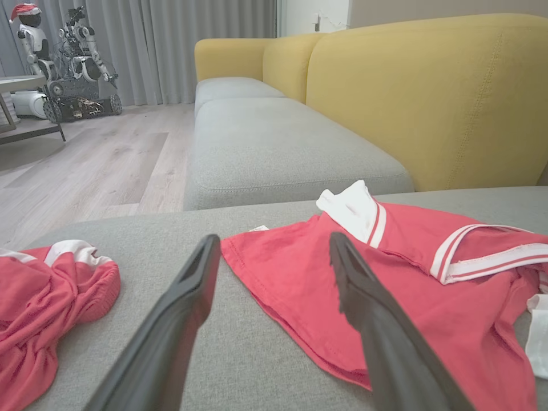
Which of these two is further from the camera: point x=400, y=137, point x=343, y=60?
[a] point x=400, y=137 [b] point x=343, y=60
b
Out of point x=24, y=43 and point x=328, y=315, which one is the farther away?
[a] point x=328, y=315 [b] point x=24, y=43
b
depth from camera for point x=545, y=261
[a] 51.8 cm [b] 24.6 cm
b
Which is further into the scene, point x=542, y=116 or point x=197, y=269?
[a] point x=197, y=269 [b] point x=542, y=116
b
